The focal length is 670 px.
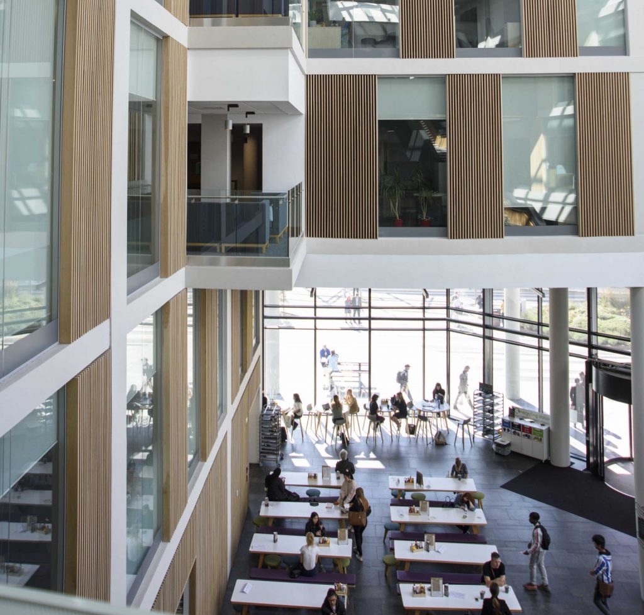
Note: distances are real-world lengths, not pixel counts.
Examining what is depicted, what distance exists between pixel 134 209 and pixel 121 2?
1798 mm

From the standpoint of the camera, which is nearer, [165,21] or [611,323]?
[165,21]

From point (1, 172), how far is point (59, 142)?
0.82m

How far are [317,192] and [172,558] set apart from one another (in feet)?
25.3

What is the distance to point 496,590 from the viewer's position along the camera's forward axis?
9086 mm

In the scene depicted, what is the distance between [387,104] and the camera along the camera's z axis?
1285cm

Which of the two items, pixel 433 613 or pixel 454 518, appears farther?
pixel 454 518

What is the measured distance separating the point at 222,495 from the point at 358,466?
244 inches

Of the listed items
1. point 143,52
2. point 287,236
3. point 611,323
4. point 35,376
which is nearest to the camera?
point 35,376

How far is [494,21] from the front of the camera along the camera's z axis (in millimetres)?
12562

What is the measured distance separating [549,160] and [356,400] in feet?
32.3

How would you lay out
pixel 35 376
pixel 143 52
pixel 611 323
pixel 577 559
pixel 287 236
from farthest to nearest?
pixel 611 323 → pixel 577 559 → pixel 287 236 → pixel 143 52 → pixel 35 376

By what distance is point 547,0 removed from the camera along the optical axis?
12516 millimetres

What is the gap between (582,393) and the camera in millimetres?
17672

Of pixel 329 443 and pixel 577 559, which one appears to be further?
pixel 329 443

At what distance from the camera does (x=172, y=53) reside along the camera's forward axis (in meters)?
7.57

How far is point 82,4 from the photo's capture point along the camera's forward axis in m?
4.59

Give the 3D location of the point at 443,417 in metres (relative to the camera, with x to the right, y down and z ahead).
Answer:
(3.68, 3.32, 20.30)

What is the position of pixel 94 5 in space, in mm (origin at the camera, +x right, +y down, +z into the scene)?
(-1654, -2185, 4848)

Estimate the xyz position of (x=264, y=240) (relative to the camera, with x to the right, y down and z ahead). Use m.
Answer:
(-0.73, -0.85, 8.49)

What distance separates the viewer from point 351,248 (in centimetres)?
1300

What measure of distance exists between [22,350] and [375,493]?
12166mm

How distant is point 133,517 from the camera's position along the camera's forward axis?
6.31 metres
